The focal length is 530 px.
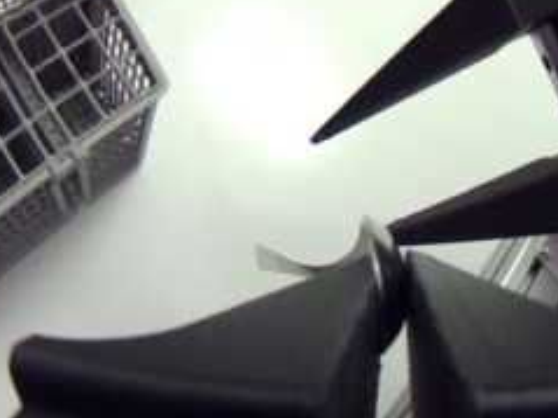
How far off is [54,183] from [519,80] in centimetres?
42.3

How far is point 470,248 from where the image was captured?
402mm

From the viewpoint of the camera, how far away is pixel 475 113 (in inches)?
17.12

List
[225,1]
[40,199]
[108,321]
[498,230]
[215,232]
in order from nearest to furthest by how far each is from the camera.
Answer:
[498,230] < [40,199] < [108,321] < [215,232] < [225,1]

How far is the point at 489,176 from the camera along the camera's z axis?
425 mm

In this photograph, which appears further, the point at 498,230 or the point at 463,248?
the point at 463,248

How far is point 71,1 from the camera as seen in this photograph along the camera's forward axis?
0.227m

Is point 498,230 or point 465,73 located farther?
point 465,73

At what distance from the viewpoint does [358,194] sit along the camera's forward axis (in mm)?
384

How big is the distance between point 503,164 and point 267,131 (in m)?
0.214

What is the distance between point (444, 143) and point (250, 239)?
183 mm

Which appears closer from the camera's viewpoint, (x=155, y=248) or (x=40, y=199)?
(x=40, y=199)

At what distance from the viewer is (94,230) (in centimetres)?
32.3

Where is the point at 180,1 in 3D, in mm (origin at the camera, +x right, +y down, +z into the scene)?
(-79, -151, 372)

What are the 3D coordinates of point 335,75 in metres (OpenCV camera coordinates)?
(0.042, -0.103, 0.399)

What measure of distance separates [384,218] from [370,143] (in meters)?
0.058

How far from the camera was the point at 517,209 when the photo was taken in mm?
151

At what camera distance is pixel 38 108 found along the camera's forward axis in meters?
0.212

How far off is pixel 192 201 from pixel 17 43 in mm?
163

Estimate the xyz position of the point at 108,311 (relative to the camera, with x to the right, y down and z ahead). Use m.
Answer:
(-0.108, 0.065, 0.316)

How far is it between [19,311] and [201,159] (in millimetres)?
159

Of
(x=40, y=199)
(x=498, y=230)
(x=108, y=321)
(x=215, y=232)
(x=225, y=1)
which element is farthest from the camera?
(x=225, y=1)

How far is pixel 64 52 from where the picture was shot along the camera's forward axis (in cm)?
21.7
